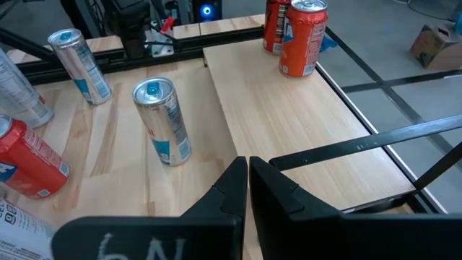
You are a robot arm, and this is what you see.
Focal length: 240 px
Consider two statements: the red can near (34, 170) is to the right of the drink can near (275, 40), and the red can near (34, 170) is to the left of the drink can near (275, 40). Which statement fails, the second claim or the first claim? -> the first claim
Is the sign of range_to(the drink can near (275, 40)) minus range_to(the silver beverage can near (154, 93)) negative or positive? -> positive
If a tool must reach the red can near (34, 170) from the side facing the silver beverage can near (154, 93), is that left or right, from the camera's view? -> right
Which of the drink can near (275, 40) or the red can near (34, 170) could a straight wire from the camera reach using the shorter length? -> the red can
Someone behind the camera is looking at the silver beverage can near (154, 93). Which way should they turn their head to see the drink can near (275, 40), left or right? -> right
